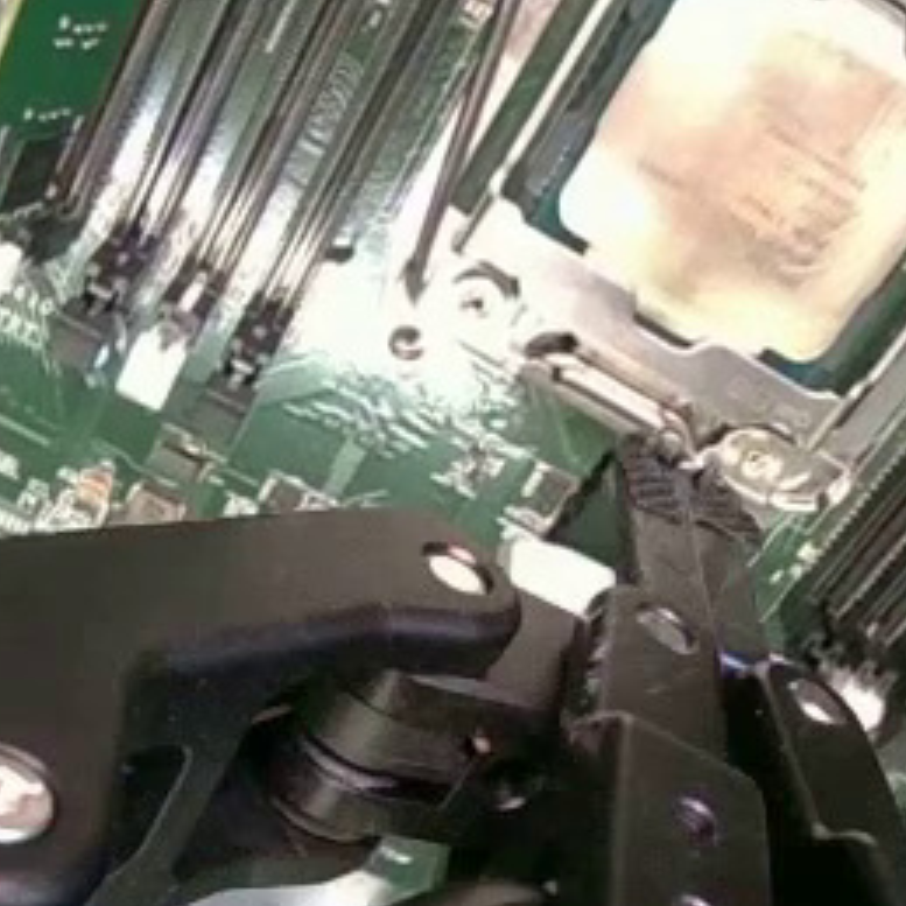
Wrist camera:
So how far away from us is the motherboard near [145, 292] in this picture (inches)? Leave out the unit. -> 7
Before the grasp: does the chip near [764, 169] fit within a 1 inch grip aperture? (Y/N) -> N
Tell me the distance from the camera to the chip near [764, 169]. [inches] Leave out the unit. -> 7
